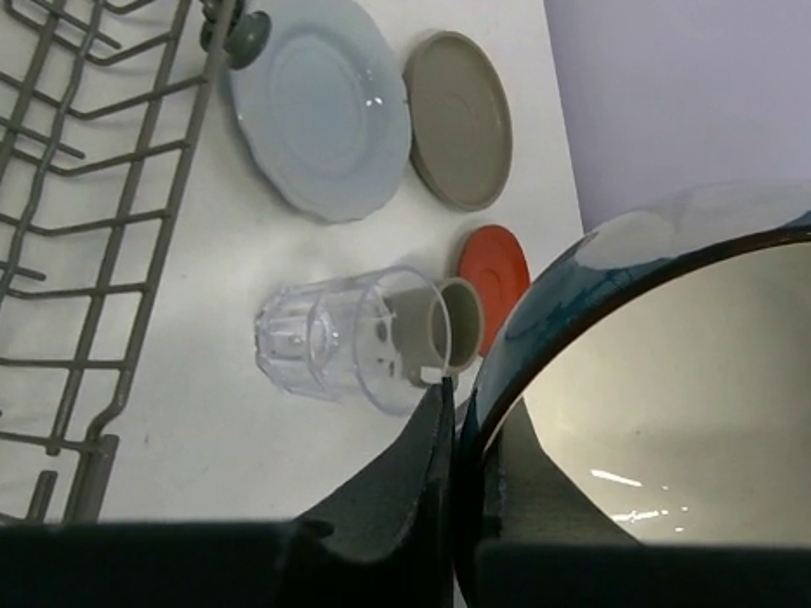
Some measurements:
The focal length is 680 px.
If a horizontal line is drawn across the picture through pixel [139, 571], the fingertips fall above it.
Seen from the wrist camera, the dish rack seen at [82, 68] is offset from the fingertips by 190 millimeters left.
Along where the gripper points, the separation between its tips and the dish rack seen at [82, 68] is 200 millimeters.
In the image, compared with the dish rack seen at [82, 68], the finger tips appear lower.
